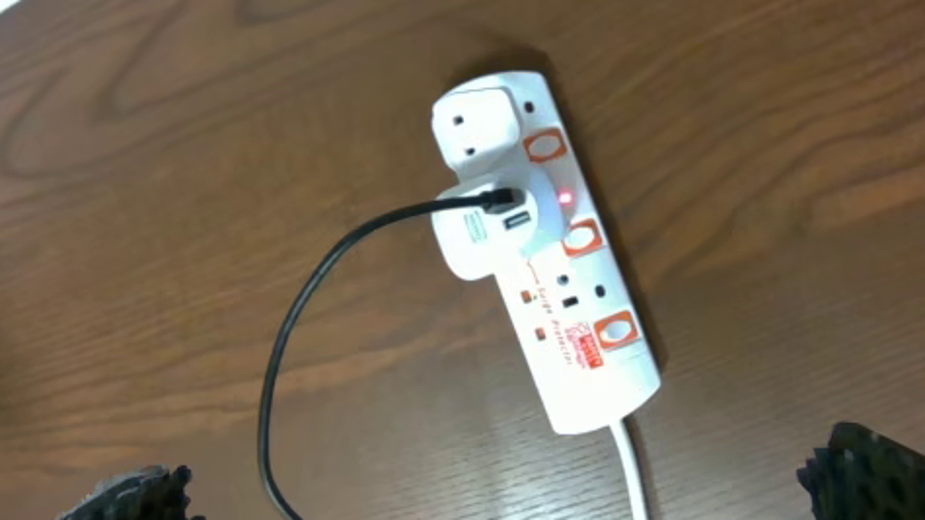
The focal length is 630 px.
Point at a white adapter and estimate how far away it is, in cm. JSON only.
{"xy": [532, 242], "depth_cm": 32.5}
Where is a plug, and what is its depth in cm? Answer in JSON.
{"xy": [493, 236], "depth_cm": 32.8}
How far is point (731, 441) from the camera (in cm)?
35.9
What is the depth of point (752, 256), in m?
0.35
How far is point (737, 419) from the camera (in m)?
0.36
